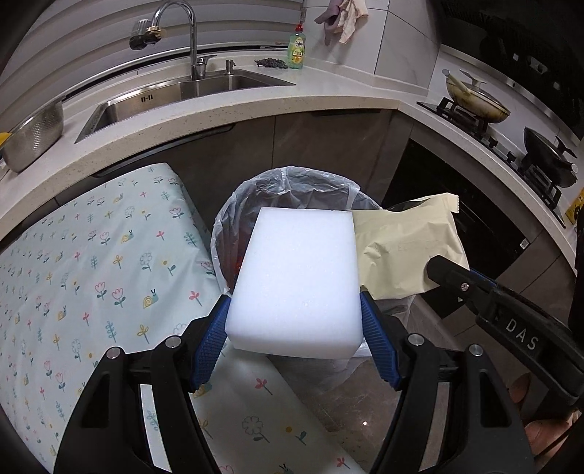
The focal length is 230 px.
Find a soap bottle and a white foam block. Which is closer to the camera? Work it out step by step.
Soap bottle: pixel (296, 43), depth ~ 67.4 cm
White foam block: pixel (295, 303), depth ~ 10.8 cm
Comparison: 10.8 < 67.4
Closer to the camera: white foam block
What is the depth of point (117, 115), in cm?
51.8
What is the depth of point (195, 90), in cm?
63.6
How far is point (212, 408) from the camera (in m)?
0.13
